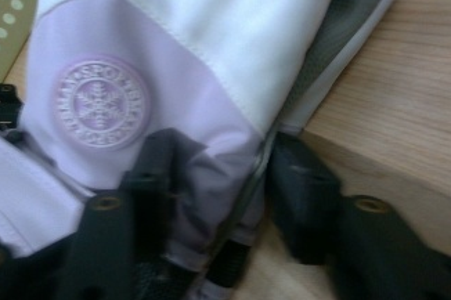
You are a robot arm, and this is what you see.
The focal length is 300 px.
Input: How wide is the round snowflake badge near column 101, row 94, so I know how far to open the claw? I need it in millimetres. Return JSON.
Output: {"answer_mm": 28}
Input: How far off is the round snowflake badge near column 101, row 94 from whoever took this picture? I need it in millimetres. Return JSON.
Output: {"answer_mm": 91}
